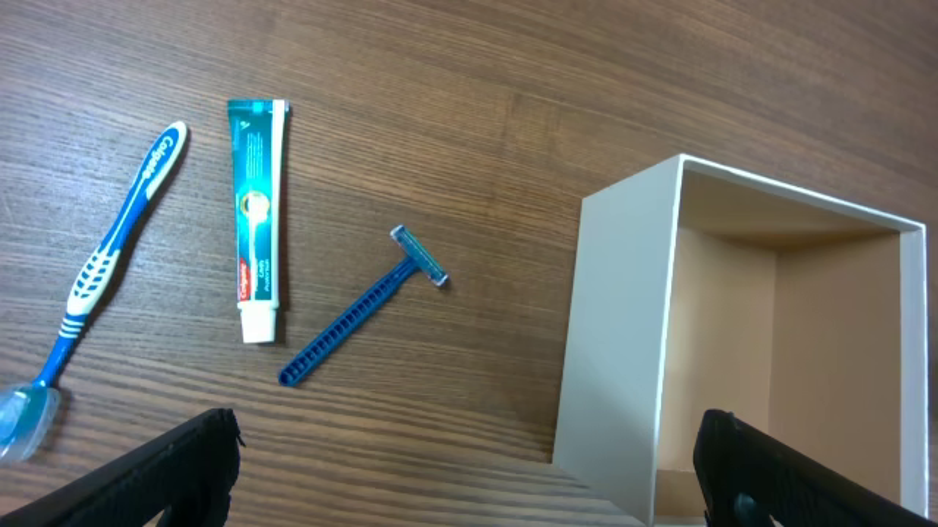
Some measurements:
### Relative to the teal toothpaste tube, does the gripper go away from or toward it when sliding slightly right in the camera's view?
Away from.

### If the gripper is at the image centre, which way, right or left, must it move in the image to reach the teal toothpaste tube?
Left.

